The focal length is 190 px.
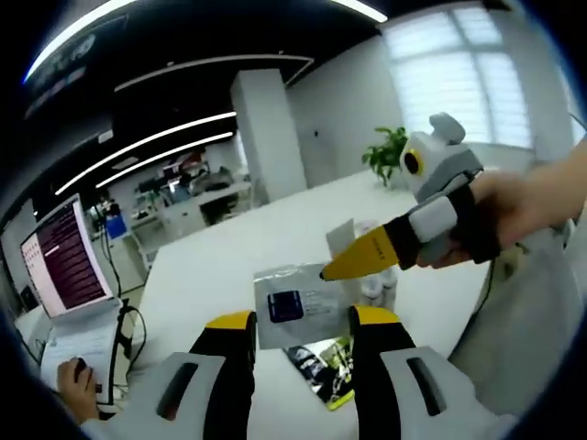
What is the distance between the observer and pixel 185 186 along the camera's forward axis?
319.3cm

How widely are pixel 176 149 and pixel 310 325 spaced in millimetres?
6007

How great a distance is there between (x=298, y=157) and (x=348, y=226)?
309.8 cm

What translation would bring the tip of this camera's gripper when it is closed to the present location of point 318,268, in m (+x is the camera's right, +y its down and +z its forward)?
(0.018, -0.014, 0.017)

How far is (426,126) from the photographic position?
71.26 inches

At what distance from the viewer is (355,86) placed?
2363 millimetres

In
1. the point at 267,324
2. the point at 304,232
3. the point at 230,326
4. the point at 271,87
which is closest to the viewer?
the point at 230,326

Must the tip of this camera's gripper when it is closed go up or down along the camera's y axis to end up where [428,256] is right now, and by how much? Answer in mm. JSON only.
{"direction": "up", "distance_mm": 20}

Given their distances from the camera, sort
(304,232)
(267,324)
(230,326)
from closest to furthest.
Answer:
(230,326), (267,324), (304,232)

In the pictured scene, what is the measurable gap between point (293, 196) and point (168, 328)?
1.09m

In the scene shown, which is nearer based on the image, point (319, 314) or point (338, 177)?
point (319, 314)

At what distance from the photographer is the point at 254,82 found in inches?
97.96

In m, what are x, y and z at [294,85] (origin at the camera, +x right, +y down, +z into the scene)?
(-0.058, -2.799, 3.410)

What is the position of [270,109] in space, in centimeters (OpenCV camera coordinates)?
(-43.9, -174.0, 273.7)

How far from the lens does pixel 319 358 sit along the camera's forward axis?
256mm

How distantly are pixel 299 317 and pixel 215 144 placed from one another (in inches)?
238.20

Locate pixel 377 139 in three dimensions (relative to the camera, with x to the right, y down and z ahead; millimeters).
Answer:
(1163, -1153, 2509)

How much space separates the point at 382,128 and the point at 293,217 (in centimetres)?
73.9

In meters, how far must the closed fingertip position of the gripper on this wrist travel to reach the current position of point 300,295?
0.006

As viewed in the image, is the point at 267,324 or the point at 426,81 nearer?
the point at 267,324

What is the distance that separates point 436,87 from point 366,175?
62.49 inches

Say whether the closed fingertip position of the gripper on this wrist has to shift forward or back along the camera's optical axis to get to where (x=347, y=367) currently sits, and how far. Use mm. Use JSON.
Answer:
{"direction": "forward", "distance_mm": 105}

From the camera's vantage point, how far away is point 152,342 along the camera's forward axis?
1.006 feet

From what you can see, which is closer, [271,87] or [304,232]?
[304,232]

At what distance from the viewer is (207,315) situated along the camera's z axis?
1.311 feet

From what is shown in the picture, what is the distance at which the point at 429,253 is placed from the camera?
0.13 m

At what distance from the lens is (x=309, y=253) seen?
0.59m
